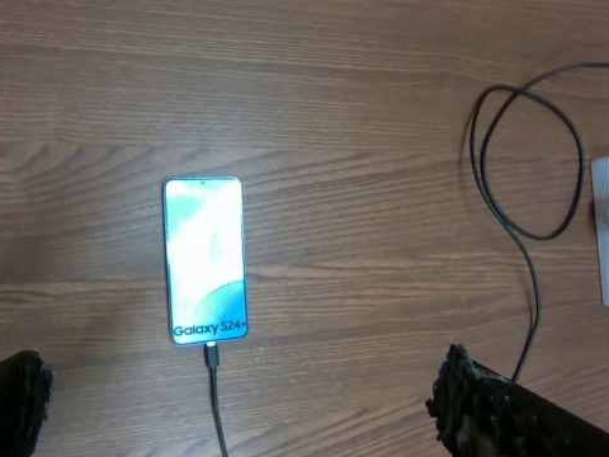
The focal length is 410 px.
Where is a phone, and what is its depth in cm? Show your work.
Location: (201, 198)
Edge pixels: (201, 178), (209, 340)
Span in pixels = √((209 - 201)² + (340 - 178)²) = 162 px
Real span ≈ 15.6 cm
Distance from the camera = focal length · real span / span in pixels = 410 · 15.6 / 162 = 39.5 cm
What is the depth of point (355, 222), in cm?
45.7
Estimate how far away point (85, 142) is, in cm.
37.9
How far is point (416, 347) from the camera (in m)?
0.474
